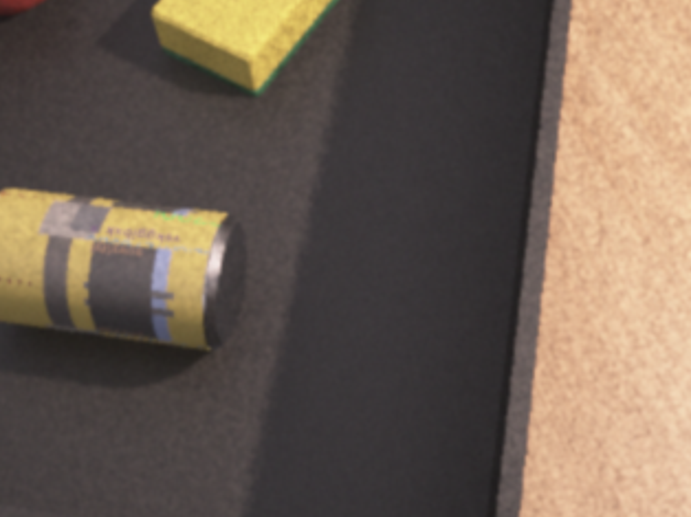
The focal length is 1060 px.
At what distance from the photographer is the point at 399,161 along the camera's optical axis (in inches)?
22.80

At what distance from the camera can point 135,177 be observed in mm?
585

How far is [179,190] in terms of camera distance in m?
0.579

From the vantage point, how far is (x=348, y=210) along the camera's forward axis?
0.566m

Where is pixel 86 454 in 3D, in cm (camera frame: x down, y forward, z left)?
(9.5, 50.7, 12.5)

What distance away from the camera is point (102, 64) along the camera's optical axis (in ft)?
2.051

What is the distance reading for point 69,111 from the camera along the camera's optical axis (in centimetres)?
61.0

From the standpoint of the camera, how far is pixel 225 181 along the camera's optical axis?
580mm

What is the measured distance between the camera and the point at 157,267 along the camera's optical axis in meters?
0.482

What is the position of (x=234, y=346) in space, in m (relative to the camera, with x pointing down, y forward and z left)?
(0.044, 0.530, 0.056)

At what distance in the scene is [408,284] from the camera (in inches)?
21.34
